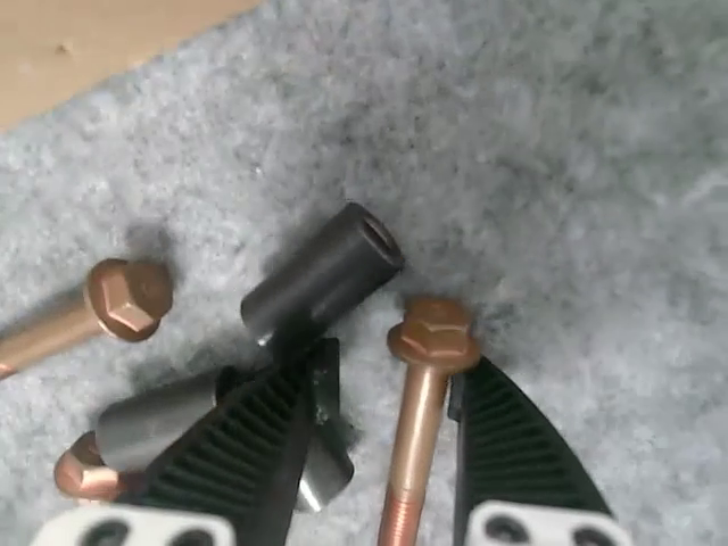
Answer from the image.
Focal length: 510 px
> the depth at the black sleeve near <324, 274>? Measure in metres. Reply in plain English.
Measured from the camera, the black sleeve near <324, 274> is 0.11m away.
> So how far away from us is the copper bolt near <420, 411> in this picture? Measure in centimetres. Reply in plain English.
Along the camera's viewing axis, the copper bolt near <420, 411> is 12cm out.
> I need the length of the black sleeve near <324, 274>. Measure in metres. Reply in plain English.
The span of the black sleeve near <324, 274> along its longest direction is 0.04m.
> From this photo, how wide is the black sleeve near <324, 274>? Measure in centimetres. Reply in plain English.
For the black sleeve near <324, 274>, the width is 2cm.
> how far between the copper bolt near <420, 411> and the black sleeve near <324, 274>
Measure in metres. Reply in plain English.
As the crow flies, the copper bolt near <420, 411> to the black sleeve near <324, 274> is 0.04m.
